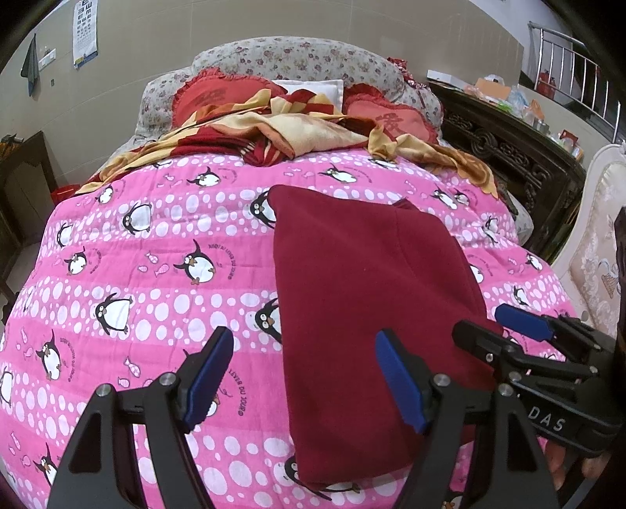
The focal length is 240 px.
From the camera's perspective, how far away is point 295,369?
0.142 metres

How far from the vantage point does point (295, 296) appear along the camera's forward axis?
16.8 cm

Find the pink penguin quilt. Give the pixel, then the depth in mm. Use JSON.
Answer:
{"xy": [149, 274], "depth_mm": 239}

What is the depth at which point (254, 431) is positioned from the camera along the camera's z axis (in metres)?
0.152

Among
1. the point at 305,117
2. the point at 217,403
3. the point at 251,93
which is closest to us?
the point at 217,403

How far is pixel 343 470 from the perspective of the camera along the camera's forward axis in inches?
3.84

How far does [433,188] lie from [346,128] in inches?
8.52

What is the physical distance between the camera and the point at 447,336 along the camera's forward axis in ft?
0.484

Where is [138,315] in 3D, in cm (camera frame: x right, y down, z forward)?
(-17.2, 5.1, 20.5)

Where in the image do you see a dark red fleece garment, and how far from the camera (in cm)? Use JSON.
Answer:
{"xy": [364, 298], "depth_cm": 16.3}

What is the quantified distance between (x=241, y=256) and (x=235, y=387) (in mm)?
142

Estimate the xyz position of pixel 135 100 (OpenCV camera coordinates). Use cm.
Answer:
(-86.2, -85.9, 78.0)

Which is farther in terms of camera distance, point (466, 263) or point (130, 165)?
point (130, 165)

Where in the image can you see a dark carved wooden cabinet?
(520, 165)

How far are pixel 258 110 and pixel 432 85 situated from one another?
1.208m

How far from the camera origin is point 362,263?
0.589ft

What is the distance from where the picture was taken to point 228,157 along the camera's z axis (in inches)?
13.59

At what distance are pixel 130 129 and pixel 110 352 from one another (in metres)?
1.320

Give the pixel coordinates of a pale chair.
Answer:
[595, 243]

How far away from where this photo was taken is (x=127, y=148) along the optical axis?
0.651 meters
